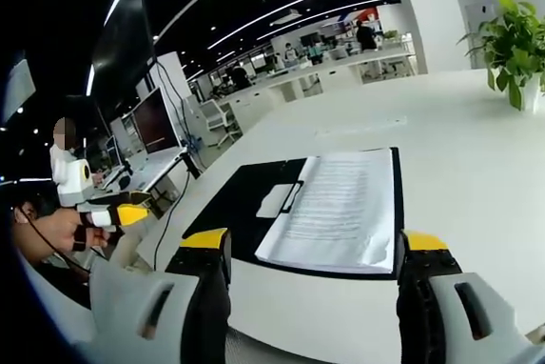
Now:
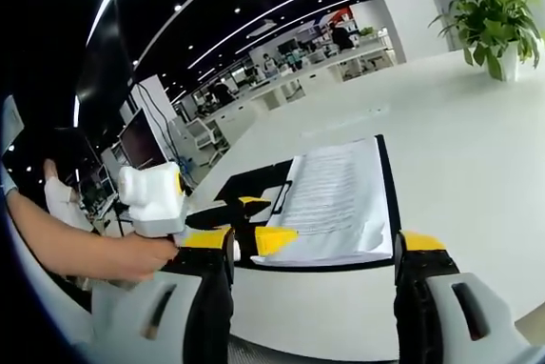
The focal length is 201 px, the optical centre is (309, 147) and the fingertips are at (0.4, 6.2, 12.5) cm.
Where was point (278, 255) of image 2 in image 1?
[282, 255]
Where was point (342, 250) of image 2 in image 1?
[346, 259]
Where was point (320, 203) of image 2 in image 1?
[328, 209]
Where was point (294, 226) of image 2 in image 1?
[301, 228]
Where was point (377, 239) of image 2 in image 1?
[380, 254]
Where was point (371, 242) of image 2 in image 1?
[375, 256]
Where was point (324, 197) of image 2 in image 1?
[334, 204]
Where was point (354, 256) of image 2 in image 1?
[357, 267]
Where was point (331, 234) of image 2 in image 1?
[337, 242]
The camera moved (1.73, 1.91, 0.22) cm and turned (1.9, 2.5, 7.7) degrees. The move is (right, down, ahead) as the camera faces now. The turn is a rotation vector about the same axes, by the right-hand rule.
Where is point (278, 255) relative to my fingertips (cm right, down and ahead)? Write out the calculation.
In image 1: (282, 255)
Lens distortion: noticeable, but triangulation still works here
Without the rotation = (282, 255) rotated by (-1.9, -2.5, -7.7) degrees = (288, 268)
Disparity in y = 268 - 255 = 13 px
Pixels from centre = 268 - 147 = 121 px
Depth = (focal length * move down - pixels from centre * move ahead) / disparity = (201 * 1.91 - 121 * 0.22) / 13 = (383.91 - 26.62) / 13 = 357.29 / 13 = 27.5 cm
Right of the camera ~ -4.8 cm
Down from the camera ~ 16.7 cm
From the fingertips = (right, down, depth) - fingertips = (-4.8, 16.7, 27.5) - (0.4, 6.2, 12.5) = (-5.2, 10.5, 15.0) cm
Is that point where the fingertips would close? no
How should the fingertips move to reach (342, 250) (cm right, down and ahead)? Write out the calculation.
In image 1: (346, 259)
Lens distortion: too large to triangulate
Estimated depth ~ 23.4 cm
Right of the camera ~ 4.3 cm
Down from the camera ~ 13.3 cm
From the fingertips = (right, down, depth) - fingertips = (4.3, 13.3, 23.4) - (0.4, 6.2, 12.5) = (3.9, 7.1, 10.9) cm
Is that point where the fingertips would close? no
